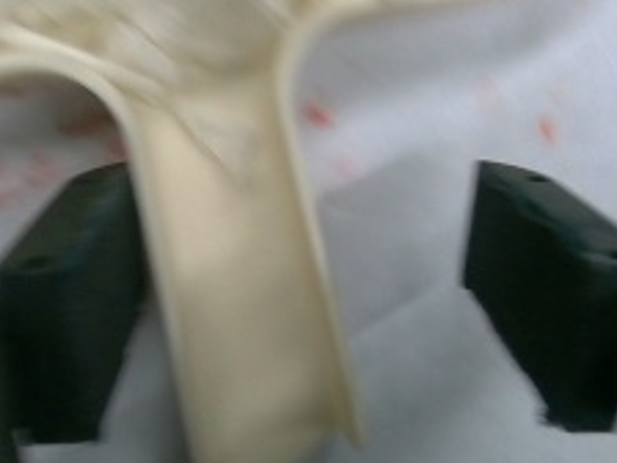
[request] How far away does point <70, 48> sit from the point where this was shot? Reply in plain English.
[reply] The depth is 8.8 cm.
[request] i need the depth for point <241, 293>
Reply in plain English.
[reply] Roughly 9.9 cm from the viewpoint.
[request] What is the depth value of point <431, 367>? Reply in plain English.
[reply] The depth is 11.7 cm.
[request] Kindly provide the distance between point <241, 293> and point <431, 367>. Reply in plain English.
[reply] It's about 4.2 cm.
